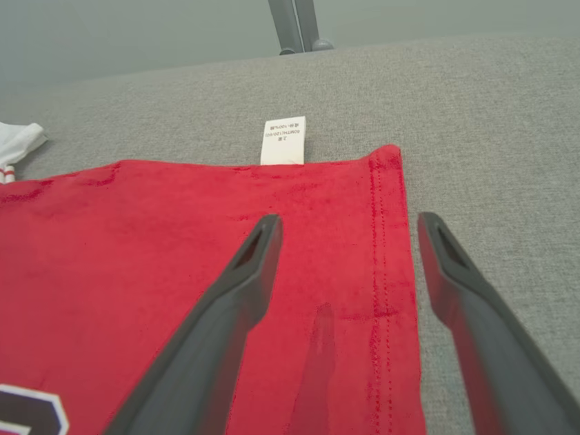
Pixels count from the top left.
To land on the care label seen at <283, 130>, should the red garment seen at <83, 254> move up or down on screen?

up

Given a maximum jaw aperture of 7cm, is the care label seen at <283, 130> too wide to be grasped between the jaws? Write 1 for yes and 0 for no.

0

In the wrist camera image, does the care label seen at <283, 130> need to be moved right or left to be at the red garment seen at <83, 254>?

left

